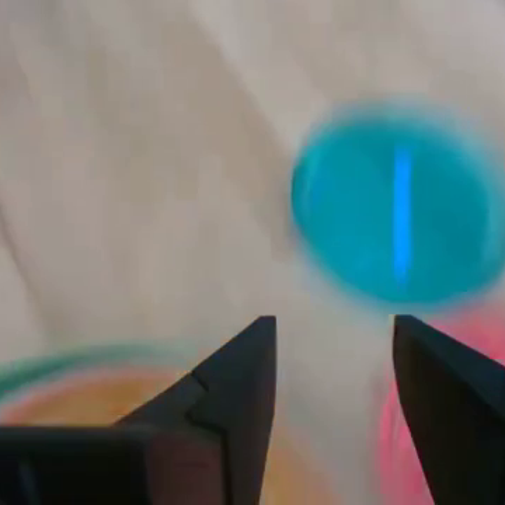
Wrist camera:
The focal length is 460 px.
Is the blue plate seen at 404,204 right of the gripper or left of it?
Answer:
That's right.
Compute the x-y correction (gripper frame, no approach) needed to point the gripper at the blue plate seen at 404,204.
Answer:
Shift 69 millimeters to the right and 23 millimeters down.
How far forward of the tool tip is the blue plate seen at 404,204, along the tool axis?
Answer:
I'd say 212 millimeters.
